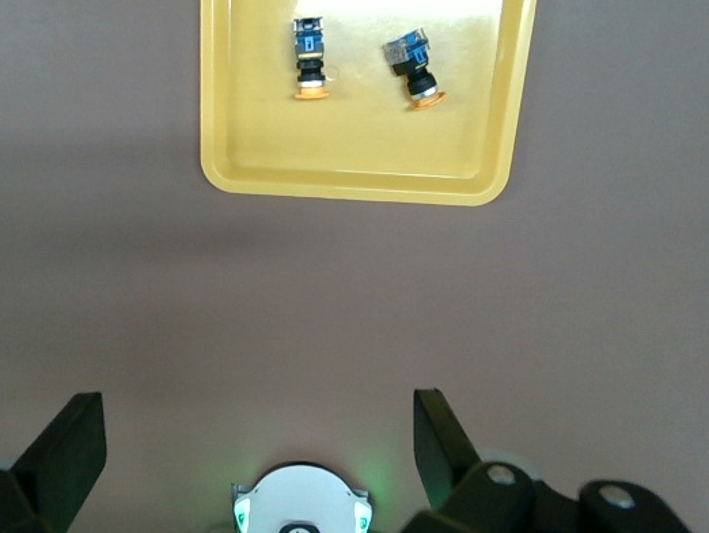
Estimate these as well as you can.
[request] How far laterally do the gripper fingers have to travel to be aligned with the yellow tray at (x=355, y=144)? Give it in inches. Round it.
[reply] The side offset from the fingertips to the yellow tray at (x=355, y=144) works out to 3 inches to the right.
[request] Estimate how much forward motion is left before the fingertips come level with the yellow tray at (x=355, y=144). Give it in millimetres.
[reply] The along-axis distance from the fingertips to the yellow tray at (x=355, y=144) works out to 432 millimetres.
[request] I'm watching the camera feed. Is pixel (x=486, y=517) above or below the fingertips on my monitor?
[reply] In the photo, pixel (x=486, y=517) is below the fingertips.
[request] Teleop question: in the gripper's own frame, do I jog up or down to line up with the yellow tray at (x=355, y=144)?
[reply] In the gripper frame, the vertical direction toward the yellow tray at (x=355, y=144) is up.
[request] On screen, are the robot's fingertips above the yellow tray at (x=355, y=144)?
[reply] No.
